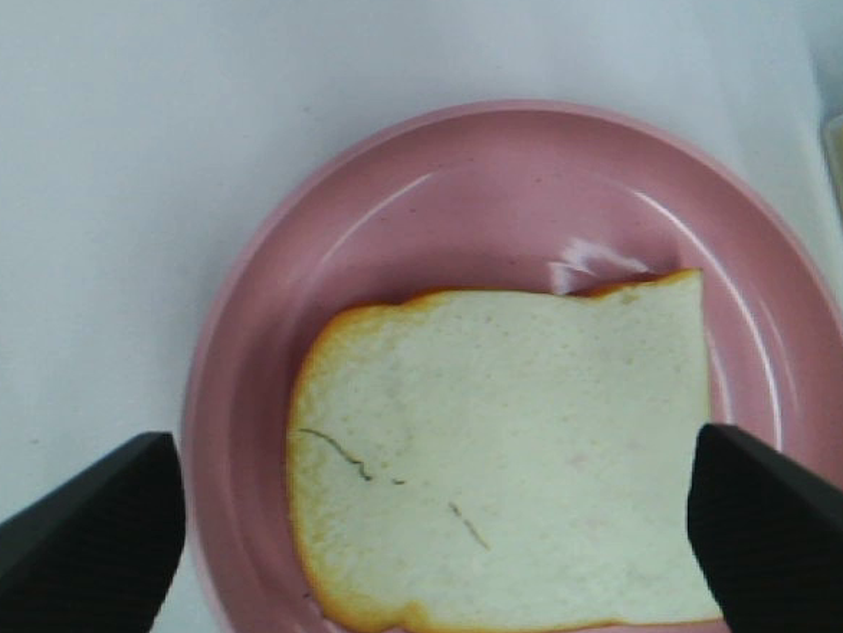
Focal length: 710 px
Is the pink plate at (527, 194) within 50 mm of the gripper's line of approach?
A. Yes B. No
A
